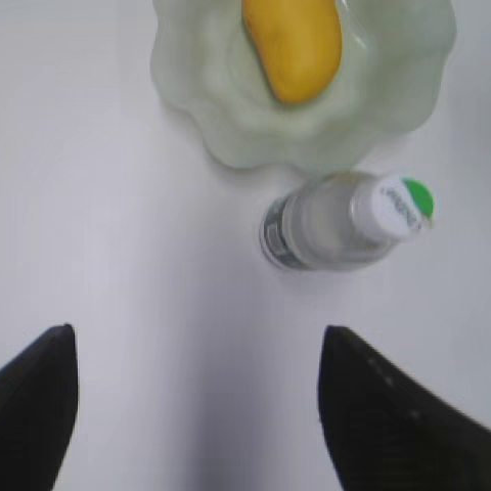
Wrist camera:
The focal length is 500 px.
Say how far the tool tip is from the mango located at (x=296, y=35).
Roughly 28.8 cm.
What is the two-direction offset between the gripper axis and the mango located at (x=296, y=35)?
7.0 cm to the right / 7.5 cm up.
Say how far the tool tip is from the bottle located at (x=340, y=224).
Roughly 15.6 cm.
